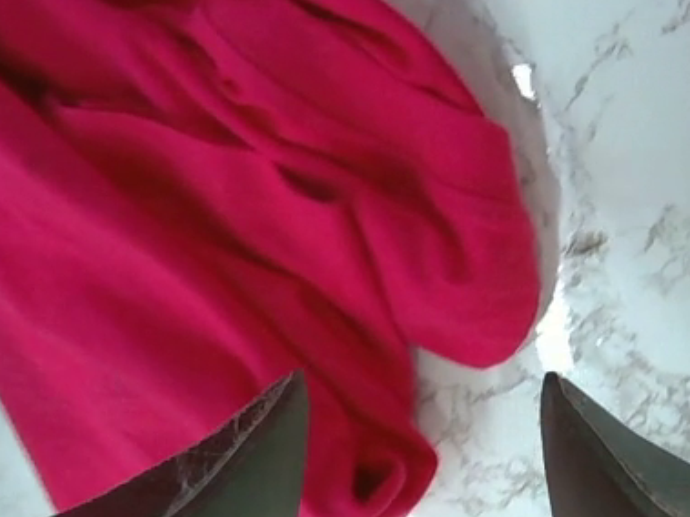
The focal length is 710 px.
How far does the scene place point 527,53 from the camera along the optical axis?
192 millimetres

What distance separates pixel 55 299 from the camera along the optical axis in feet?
0.799

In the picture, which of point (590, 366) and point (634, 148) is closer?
point (634, 148)

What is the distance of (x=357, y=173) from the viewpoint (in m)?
0.206

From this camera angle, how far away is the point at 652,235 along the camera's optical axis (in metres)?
0.189

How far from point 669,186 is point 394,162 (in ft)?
0.247

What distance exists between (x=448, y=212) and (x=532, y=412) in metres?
0.079

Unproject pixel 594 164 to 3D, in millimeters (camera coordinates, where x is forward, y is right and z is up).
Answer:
(192, 69, 26)

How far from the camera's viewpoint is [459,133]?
0.190 metres

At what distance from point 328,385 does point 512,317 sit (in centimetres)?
6.5

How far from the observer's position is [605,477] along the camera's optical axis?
0.294 ft

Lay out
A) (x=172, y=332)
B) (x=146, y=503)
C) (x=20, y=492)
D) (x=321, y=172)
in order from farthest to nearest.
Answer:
(x=20, y=492)
(x=172, y=332)
(x=321, y=172)
(x=146, y=503)

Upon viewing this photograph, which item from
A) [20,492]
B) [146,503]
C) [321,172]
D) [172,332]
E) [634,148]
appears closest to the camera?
[146,503]

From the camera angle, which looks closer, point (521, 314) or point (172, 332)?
point (521, 314)

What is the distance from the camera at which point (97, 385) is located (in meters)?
0.263

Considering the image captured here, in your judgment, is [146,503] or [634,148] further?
[634,148]

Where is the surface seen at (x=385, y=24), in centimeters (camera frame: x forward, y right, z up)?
(19.1, 1.1, 6.2)

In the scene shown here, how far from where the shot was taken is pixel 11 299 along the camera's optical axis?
254mm

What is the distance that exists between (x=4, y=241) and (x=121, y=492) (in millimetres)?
174

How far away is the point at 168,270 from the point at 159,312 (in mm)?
18

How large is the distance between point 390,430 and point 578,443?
13.2cm

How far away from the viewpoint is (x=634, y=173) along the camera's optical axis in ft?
0.611

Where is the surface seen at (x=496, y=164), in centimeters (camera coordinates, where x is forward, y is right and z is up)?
(19.0, 4.1, 2.5)
